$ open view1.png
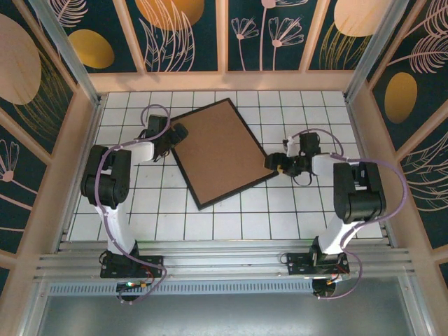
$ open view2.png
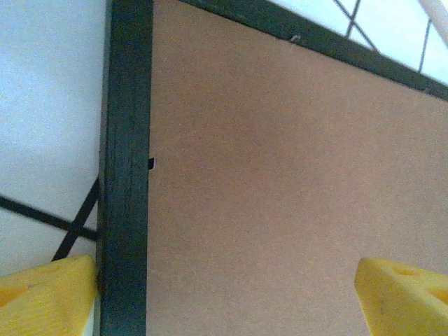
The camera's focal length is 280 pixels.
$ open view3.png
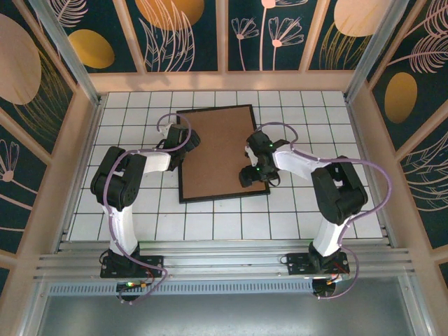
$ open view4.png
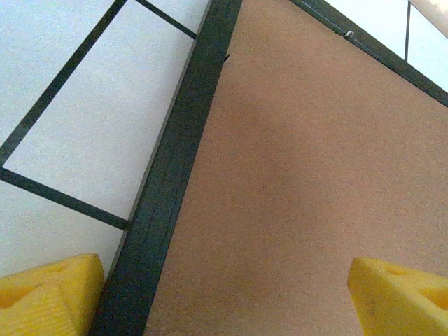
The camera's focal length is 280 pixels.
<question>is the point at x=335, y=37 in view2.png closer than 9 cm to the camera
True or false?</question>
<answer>false</answer>
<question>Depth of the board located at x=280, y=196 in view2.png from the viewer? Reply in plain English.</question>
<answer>About 15.4 cm.</answer>
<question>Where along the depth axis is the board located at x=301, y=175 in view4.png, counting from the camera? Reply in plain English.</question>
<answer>Around 15.4 cm.</answer>
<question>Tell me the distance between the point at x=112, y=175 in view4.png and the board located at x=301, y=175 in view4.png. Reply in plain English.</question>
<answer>That's roughly 9.8 cm.</answer>
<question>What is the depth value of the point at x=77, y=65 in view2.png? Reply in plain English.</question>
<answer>That's 10.4 cm.</answer>
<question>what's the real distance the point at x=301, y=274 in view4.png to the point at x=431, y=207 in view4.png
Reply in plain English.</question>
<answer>It comes to 13.2 cm.</answer>
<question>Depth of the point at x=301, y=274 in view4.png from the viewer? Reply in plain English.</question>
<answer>Around 14.0 cm.</answer>
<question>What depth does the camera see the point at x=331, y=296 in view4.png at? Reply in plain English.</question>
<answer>Approximately 14.4 cm.</answer>
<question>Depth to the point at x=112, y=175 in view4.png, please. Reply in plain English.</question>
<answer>Approximately 10.8 cm.</answer>
